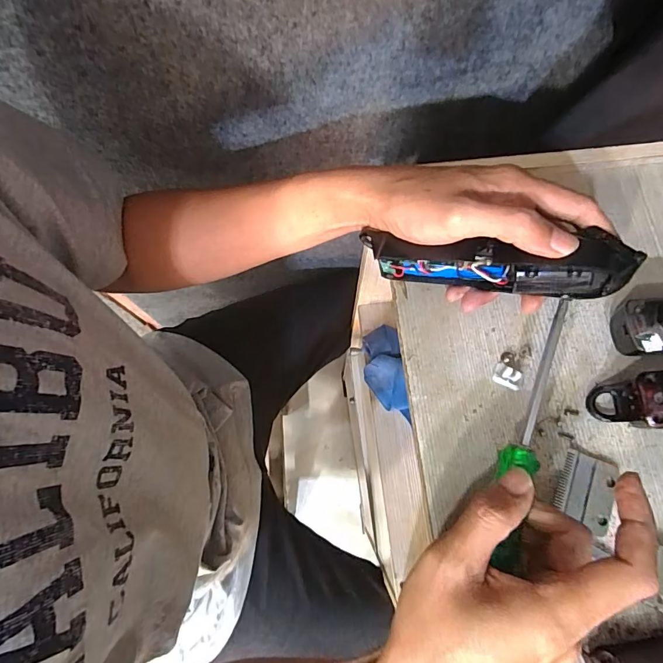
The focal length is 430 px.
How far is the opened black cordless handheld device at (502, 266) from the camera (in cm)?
28.5
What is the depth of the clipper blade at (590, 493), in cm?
28.0
